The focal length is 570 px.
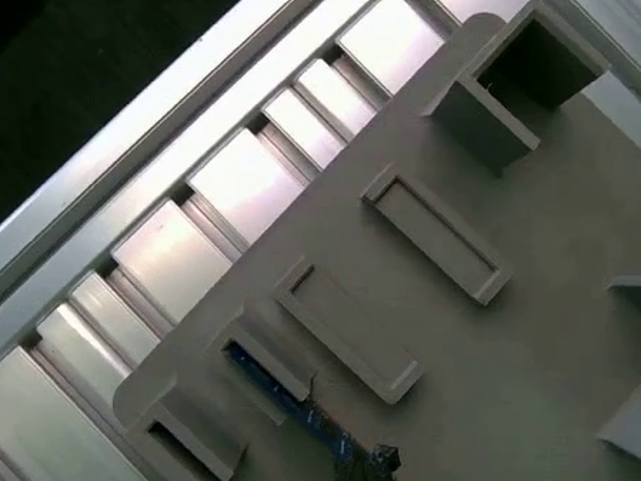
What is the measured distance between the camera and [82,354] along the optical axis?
0.700 ft

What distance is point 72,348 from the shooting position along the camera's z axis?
0.700 feet

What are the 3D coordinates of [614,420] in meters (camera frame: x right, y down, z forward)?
(0.109, 0.067, 0.206)

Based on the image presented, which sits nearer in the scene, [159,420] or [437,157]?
[159,420]

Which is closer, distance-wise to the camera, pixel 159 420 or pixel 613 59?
pixel 159 420

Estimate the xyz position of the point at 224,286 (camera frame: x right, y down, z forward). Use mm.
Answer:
(-35, 17, 209)

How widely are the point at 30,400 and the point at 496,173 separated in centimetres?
19.5

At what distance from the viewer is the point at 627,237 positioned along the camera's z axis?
21.1 cm

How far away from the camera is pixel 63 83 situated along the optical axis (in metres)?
1.06

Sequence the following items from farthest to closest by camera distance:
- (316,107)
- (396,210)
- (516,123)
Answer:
(316,107)
(396,210)
(516,123)

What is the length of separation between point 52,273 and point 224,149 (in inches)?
3.18

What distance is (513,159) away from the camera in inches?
7.45

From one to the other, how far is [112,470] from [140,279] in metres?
0.07

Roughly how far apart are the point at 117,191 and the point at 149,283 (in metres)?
0.04

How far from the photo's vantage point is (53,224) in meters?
0.21

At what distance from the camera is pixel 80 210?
21.6 centimetres

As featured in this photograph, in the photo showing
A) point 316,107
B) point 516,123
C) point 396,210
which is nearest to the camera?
point 516,123

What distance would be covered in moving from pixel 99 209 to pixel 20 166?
0.96 meters

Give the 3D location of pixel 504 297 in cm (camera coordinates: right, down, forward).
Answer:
(6.8, 2.1, 20.9)

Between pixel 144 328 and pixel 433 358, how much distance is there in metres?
0.11

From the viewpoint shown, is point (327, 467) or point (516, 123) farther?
point (327, 467)

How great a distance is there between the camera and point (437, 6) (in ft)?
0.73

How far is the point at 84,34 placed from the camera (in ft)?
3.51
